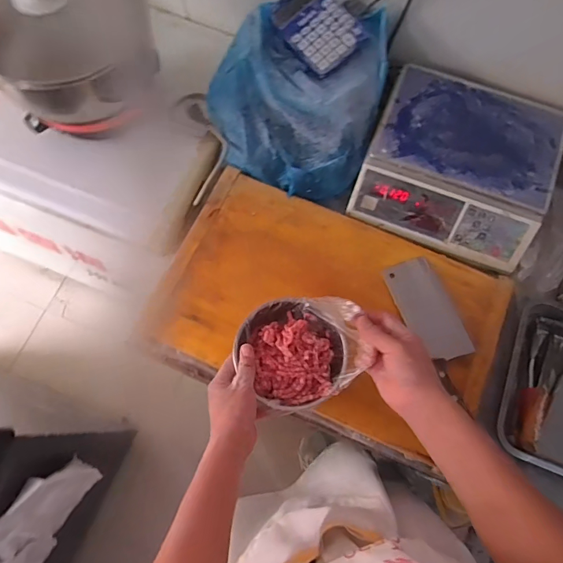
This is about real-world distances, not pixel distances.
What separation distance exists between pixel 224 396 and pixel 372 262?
363 mm

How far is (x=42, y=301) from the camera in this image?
1.642 metres

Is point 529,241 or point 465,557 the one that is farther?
point 529,241

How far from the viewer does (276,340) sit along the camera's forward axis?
598mm

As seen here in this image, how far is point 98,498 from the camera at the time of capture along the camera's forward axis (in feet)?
4.291

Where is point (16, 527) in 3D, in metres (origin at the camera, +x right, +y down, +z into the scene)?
(-0.543, 0.506, 0.807)

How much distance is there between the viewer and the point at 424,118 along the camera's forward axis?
765 millimetres

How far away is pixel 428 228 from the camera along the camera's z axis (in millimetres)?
772

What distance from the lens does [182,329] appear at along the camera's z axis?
0.699 m

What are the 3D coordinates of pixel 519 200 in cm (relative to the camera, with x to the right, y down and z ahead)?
(42.0, -14.1, 70.5)

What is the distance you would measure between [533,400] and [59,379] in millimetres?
1541

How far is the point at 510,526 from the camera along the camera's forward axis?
388mm

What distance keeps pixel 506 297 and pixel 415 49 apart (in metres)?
0.506

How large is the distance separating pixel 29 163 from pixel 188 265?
17.23 inches

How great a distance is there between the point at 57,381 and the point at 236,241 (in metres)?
1.161

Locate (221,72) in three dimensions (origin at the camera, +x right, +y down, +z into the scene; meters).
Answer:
(-0.105, -0.366, 0.740)

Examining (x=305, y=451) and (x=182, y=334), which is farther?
(x=305, y=451)

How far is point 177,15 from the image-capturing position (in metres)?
0.956

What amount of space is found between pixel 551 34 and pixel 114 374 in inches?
61.47

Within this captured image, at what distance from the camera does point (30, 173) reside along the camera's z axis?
0.868m

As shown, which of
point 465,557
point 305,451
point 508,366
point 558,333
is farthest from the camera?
point 305,451

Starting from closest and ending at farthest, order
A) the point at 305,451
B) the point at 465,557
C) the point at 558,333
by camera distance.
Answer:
the point at 465,557, the point at 558,333, the point at 305,451

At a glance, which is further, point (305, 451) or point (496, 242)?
point (305, 451)
